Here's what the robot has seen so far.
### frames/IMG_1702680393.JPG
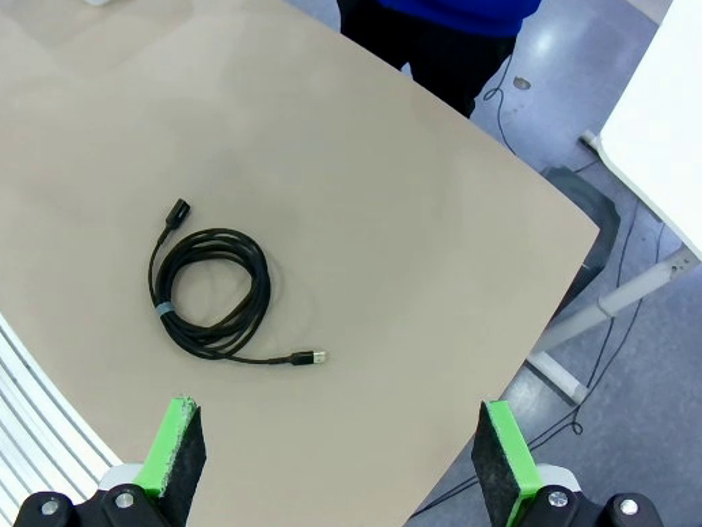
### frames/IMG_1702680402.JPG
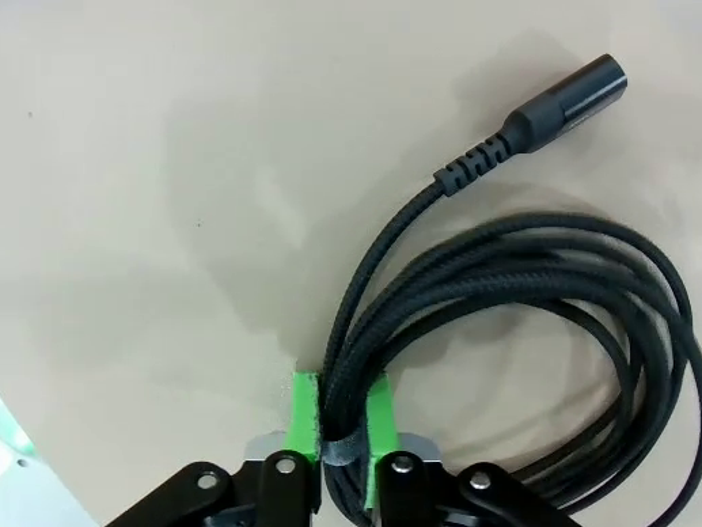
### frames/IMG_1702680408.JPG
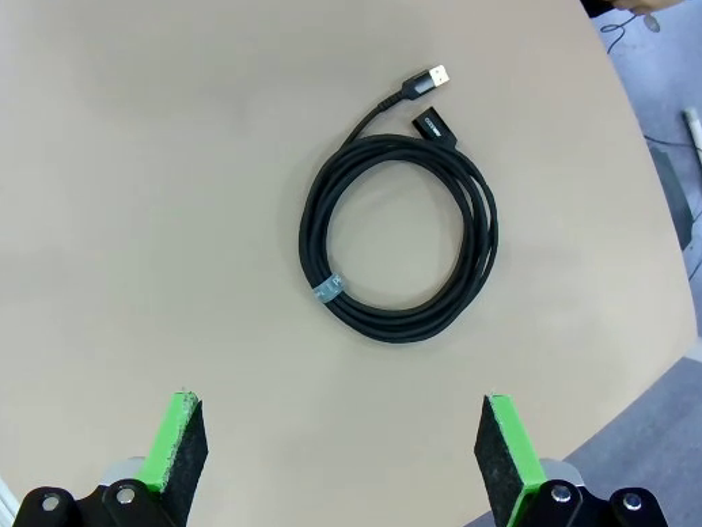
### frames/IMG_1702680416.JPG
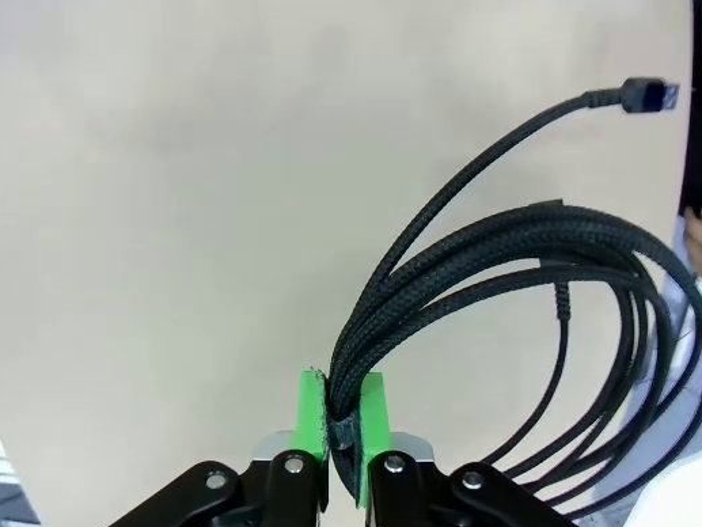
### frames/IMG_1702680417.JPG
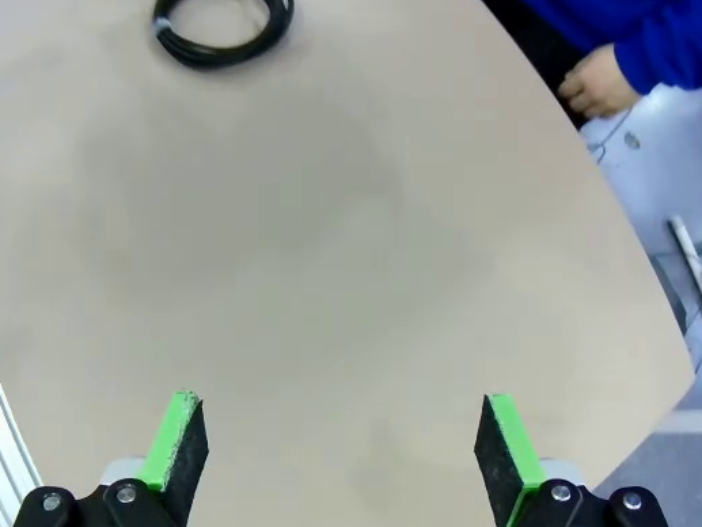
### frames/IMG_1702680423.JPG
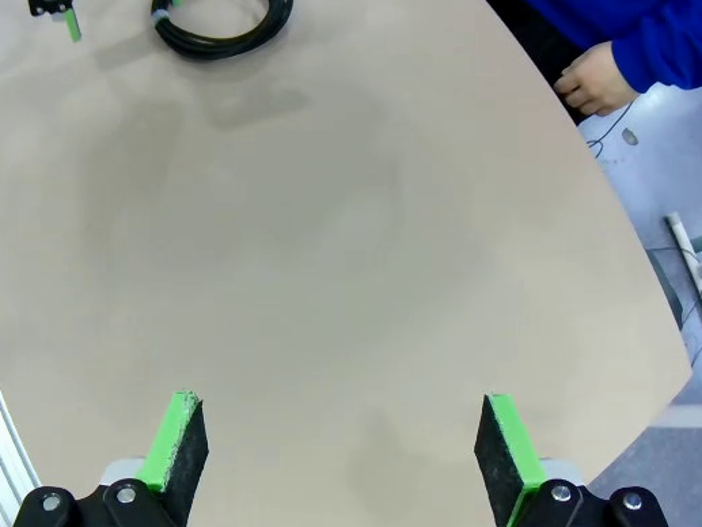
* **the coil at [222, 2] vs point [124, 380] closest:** point [124, 380]
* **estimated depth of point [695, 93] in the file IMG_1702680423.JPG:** 75.9 inches
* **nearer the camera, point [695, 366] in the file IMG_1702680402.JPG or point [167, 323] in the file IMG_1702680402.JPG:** point [695, 366] in the file IMG_1702680402.JPG
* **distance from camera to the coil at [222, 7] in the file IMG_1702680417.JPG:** 17.4 inches
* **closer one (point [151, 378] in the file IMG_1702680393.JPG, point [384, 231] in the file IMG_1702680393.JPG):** point [151, 378] in the file IMG_1702680393.JPG
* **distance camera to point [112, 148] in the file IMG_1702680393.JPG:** 22.2 inches
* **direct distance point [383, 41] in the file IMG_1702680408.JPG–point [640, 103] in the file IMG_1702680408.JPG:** 58.8 inches
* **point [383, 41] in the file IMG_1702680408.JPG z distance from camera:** 12.8 inches
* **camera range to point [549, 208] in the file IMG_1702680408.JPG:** 14.2 inches
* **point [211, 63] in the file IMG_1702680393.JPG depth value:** 25.1 inches
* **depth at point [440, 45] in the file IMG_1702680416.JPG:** 11.3 inches
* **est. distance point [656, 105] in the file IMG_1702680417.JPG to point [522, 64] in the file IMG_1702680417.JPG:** 71.1 inches
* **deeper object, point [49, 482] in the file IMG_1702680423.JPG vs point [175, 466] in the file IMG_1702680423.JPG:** point [49, 482] in the file IMG_1702680423.JPG
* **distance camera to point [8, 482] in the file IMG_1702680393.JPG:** 20.0 inches
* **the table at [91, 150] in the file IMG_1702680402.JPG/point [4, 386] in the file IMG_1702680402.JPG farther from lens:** point [4, 386] in the file IMG_1702680402.JPG
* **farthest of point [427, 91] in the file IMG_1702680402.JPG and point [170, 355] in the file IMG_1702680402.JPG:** point [170, 355] in the file IMG_1702680402.JPG
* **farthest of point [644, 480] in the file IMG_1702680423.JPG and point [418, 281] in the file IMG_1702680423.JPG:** point [644, 480] in the file IMG_1702680423.JPG
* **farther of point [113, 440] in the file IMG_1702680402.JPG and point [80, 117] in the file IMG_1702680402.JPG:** point [113, 440] in the file IMG_1702680402.JPG
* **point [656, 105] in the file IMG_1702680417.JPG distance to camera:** 71.3 inches
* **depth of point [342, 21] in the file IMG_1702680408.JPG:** 12.6 inches
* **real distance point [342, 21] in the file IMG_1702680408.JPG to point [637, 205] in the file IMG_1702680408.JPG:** 11.3 inches
